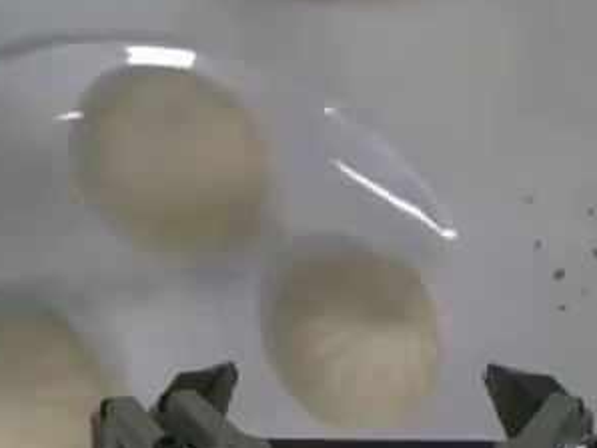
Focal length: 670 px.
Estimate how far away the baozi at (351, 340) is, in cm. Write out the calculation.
Actual size ≈ 9.1 cm
Endpoints: (351, 241), (351, 427)
Size in pixels = 427 - 241 = 186 px
Depth = focal length * actual size / size in pixels = 670 * 9.1 / 186 = 32.8 cm
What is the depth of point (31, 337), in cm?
23.6
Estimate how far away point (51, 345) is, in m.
0.238
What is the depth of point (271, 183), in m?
0.332
